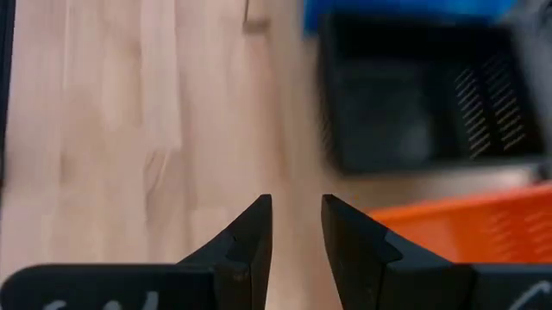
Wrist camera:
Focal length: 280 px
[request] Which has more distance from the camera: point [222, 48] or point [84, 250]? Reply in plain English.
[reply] It's point [222, 48].
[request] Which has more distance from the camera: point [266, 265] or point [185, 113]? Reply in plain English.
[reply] It's point [185, 113].
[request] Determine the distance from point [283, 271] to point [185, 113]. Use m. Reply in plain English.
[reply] About 0.236 meters.
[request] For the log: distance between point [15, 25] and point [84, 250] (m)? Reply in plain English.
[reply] That's roughly 0.300 meters.
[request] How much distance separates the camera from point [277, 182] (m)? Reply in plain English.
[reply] Point [277, 182] sits about 0.364 meters away.
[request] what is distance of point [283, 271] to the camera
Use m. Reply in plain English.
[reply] Approximately 0.339 meters.
